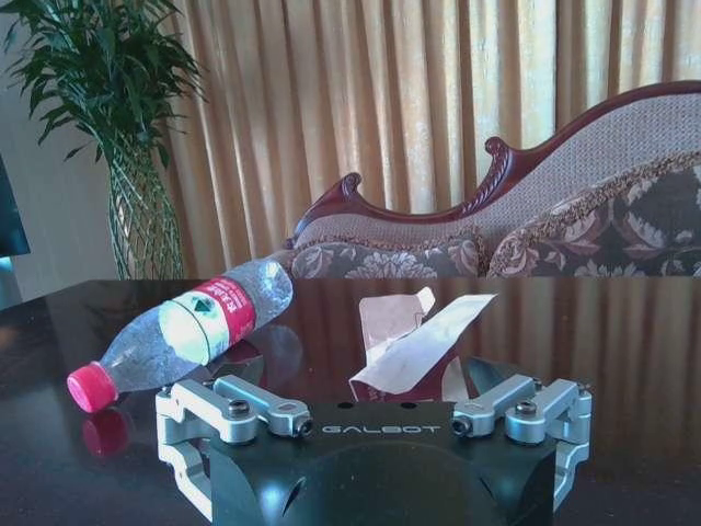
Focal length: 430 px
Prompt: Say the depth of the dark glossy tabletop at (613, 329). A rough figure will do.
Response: It's about 34 centimetres away.

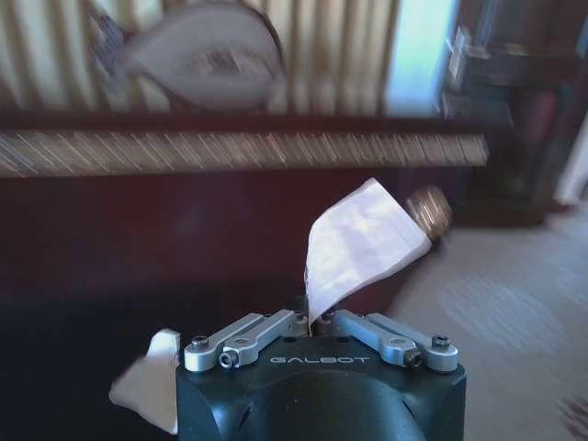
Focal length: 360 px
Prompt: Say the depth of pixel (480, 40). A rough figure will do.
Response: It's about 152 centimetres away.

